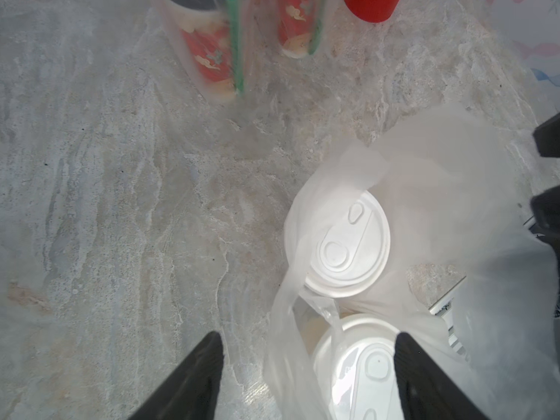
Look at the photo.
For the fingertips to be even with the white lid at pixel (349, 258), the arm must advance nine centimetres.
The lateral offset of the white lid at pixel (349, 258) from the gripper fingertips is three centimetres right.
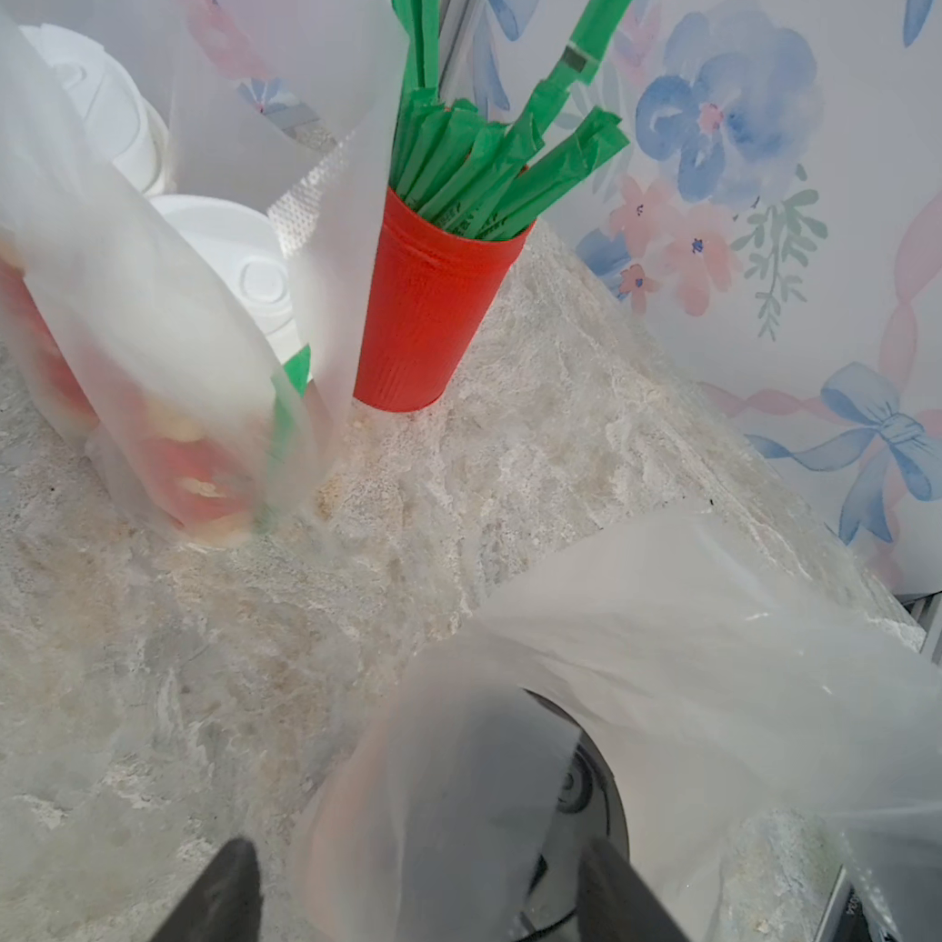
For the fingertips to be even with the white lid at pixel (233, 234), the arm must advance nineteen centimetres.
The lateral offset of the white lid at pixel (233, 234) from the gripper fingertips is seven centimetres left.
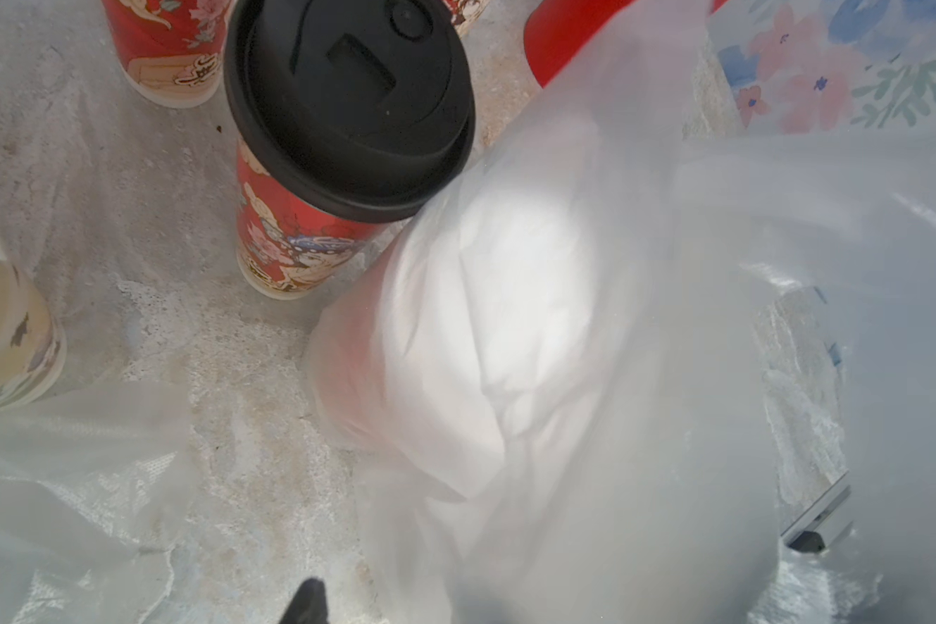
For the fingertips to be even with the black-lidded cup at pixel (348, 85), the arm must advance ten centimetres.
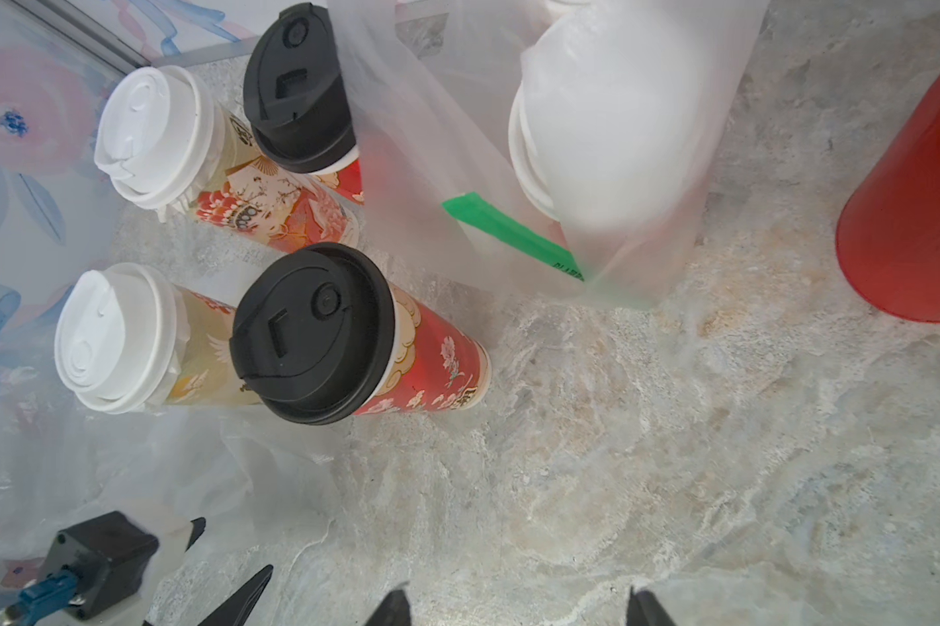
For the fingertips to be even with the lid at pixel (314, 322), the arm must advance fourteen centimetres.
